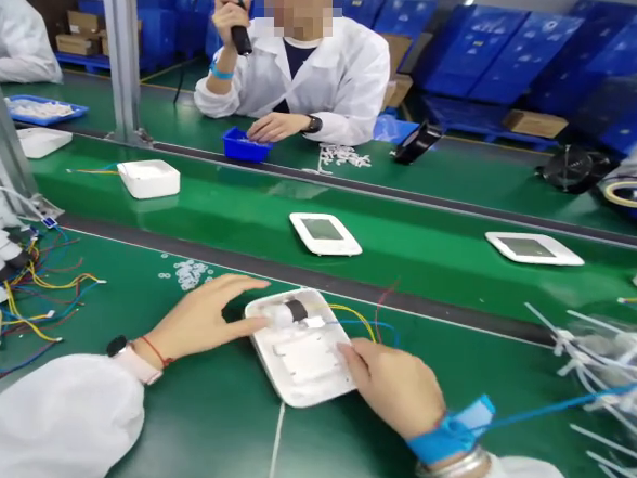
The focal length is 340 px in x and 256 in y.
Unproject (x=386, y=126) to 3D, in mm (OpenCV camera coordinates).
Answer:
(304, -675, 1577)

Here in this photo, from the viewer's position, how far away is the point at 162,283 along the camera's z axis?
1.388ft

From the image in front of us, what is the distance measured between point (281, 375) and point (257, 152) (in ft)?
1.76

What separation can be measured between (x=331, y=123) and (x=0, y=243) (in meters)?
0.74

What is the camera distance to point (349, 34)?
75.9 centimetres

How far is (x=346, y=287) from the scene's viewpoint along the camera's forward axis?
0.51 m

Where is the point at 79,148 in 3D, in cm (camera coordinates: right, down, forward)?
(-53.9, -26.7, 63.8)

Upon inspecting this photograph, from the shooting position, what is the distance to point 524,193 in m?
1.14

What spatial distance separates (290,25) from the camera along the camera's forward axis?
0.65m

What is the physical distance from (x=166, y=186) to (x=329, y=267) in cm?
33.8

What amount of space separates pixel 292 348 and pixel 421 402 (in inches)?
4.90

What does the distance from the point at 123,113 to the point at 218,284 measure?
564mm

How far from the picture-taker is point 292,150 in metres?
0.93

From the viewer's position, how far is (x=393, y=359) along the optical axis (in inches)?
14.56

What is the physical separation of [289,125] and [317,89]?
260 millimetres

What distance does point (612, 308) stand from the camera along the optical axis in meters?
0.68

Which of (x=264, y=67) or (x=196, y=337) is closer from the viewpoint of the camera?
(x=196, y=337)

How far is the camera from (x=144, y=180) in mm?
554

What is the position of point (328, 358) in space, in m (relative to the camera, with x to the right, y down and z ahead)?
(0.004, 0.164, 0.404)
